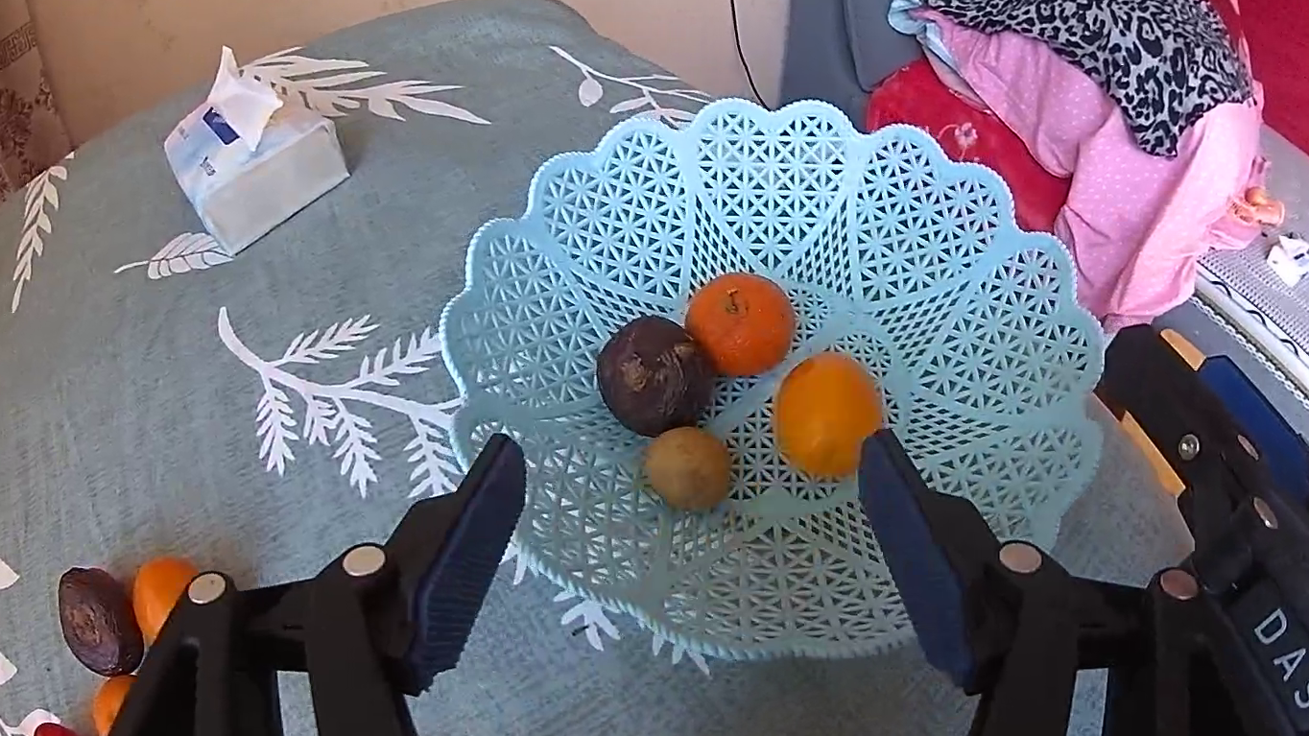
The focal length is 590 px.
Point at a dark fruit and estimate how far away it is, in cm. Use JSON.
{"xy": [652, 366], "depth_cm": 19.1}
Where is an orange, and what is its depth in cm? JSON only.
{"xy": [828, 409], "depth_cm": 17.7}
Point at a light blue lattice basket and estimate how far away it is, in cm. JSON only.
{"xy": [902, 262], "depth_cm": 24.0}
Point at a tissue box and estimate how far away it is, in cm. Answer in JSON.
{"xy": [247, 179], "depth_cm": 24.7}
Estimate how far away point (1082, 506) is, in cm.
17.4
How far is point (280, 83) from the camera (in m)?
0.37
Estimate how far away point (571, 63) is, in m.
0.41
